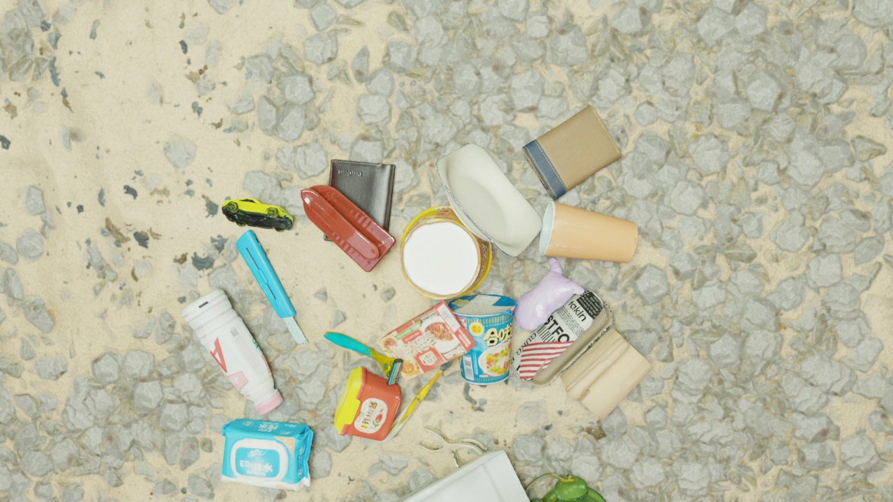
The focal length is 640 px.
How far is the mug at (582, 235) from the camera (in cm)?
89.5
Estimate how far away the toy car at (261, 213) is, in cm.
94.1
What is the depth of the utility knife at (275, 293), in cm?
96.4
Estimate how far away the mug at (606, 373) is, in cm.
88.8
